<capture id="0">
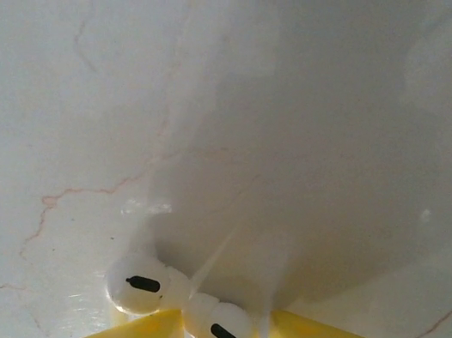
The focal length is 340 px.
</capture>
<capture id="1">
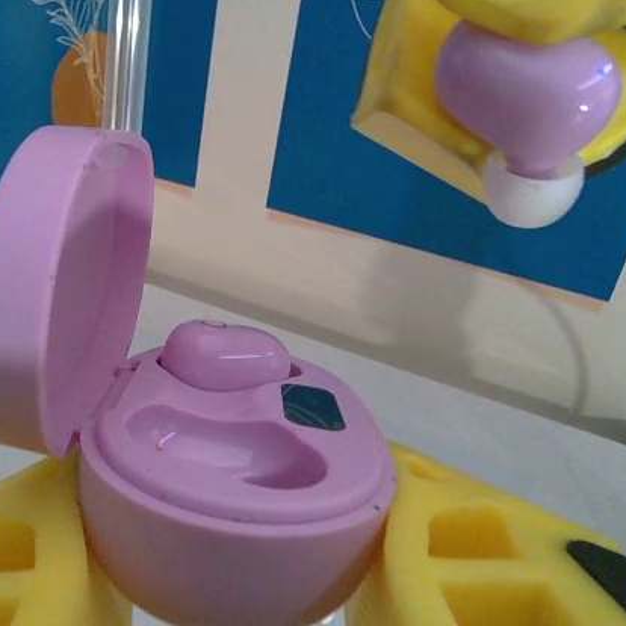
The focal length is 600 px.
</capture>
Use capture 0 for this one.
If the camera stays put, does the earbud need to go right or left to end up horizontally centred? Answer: right
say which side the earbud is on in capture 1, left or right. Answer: left
